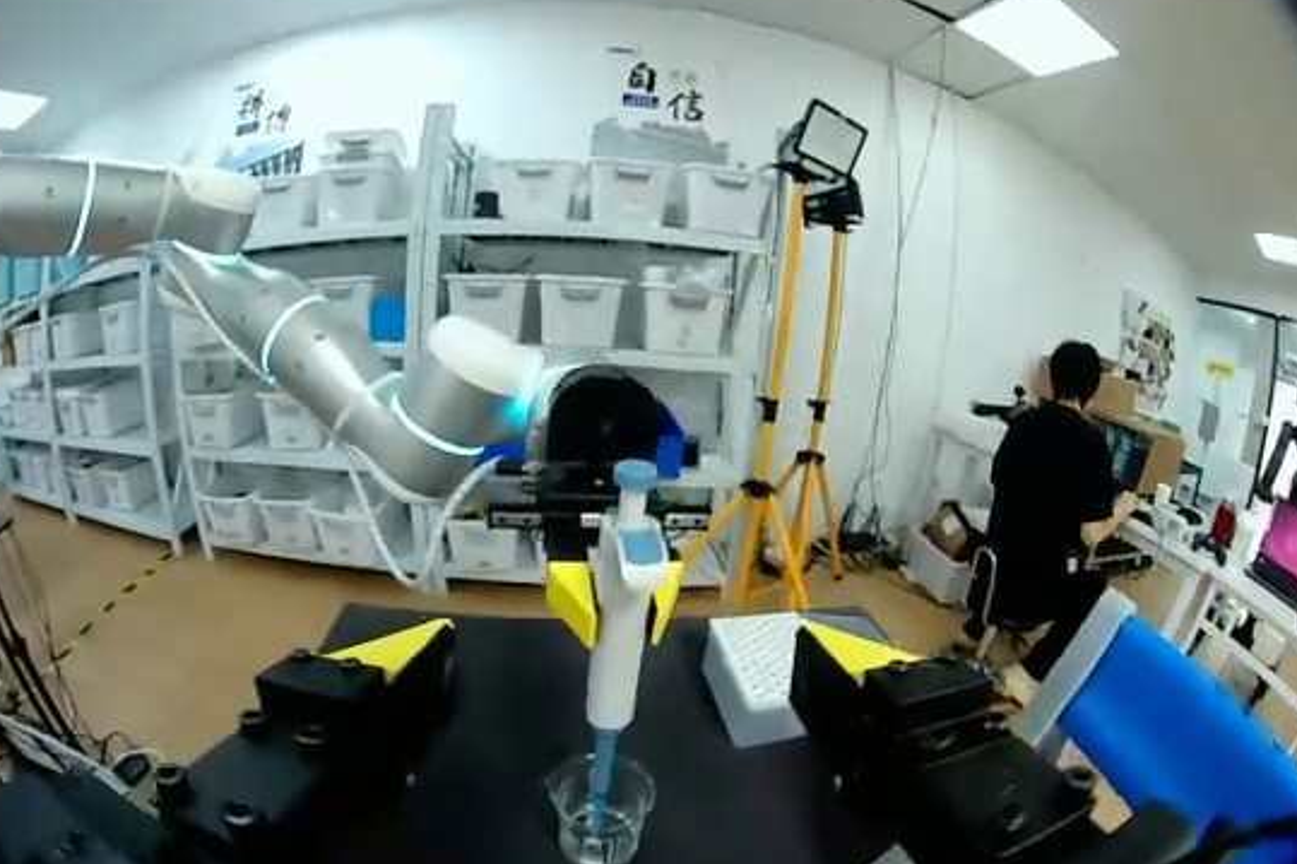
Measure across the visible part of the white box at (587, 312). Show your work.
True size ≈ 24.2 cm
Opposite edges: (542, 309), (617, 314)
Apparent size = √((617 − 542)² + (314 − 309)²) = 75 px
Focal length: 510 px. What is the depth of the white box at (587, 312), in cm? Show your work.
Distance from the camera = focal length × true size ÷ apparent size = 510 × 24.2 ÷ 75 = 164.6 cm
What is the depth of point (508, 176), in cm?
151.0
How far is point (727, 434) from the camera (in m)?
2.171
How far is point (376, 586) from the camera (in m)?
1.799
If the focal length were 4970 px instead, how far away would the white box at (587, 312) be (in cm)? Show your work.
Distance from the camera = focal length × true size ÷ apparent size = 4970 × 24.2 ÷ 75 = 1603.7 cm
